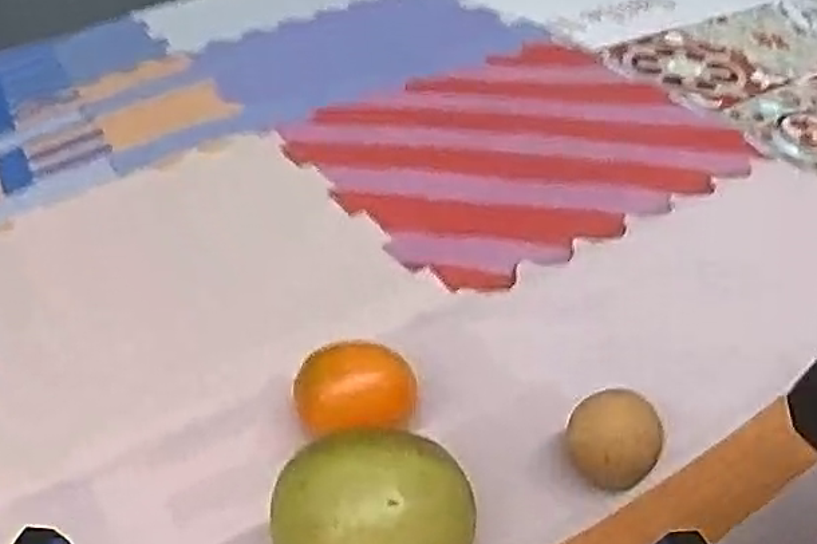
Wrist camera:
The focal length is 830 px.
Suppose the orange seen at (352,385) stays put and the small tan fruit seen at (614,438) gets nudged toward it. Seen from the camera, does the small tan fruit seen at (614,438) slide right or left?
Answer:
Left
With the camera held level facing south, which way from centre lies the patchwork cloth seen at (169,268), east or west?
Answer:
East
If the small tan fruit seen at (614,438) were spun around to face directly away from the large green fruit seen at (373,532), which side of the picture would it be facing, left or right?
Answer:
Right
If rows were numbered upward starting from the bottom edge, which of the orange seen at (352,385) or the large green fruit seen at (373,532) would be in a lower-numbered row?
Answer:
The large green fruit
